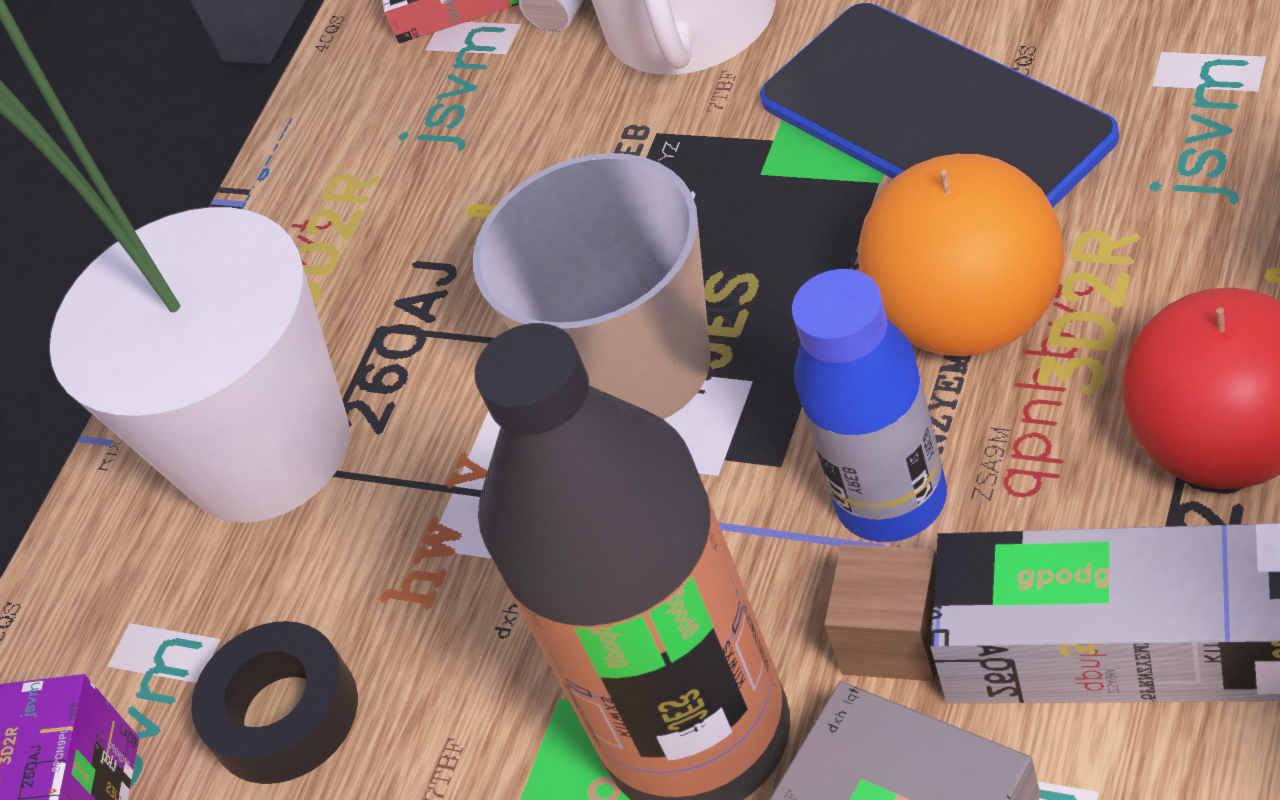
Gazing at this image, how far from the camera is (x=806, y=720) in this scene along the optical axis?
2.500ft

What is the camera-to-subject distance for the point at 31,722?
2.575ft

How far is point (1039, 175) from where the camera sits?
0.879 meters

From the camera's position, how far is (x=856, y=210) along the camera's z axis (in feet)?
2.964

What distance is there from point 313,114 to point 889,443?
15.44 inches

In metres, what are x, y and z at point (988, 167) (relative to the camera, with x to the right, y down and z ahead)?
(0.129, -0.086, 0.809)

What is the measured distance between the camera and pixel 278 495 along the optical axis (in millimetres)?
869

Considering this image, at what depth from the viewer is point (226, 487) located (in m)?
0.855

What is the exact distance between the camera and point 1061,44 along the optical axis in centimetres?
93.2

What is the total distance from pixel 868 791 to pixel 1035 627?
77 millimetres

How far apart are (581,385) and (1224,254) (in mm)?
335

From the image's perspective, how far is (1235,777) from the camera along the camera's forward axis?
0.709 metres

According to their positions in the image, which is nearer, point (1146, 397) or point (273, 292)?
point (1146, 397)

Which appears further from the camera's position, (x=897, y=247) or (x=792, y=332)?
(x=792, y=332)

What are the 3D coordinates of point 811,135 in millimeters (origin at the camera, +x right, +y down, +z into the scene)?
(73, -113, 937)

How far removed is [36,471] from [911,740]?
5.176 ft
